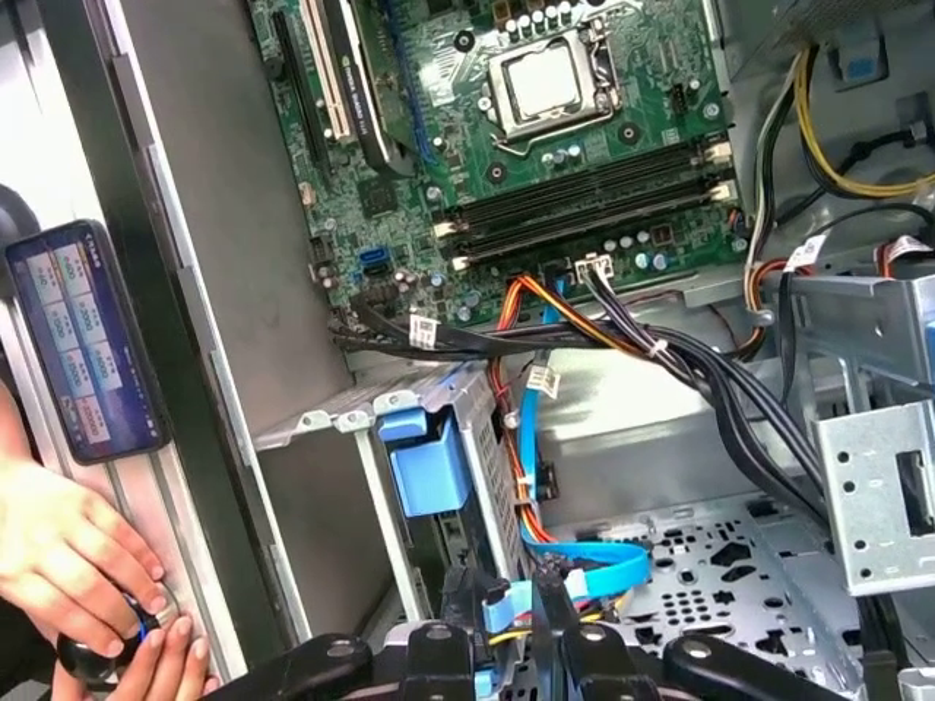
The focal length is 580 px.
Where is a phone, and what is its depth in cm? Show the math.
Location: (85, 343)
Endpoints: (50, 230), (128, 455)
Apparent size = √((128 - 50)² + (455 - 230)²) = 238 px
True size ≈ 16.4 cm
Distance = focal length · true size / apparent size = 580 · 16.4 / 238 = 40.0 cm
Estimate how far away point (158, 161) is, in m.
0.203
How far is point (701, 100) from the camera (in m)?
0.305
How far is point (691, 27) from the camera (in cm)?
30.1
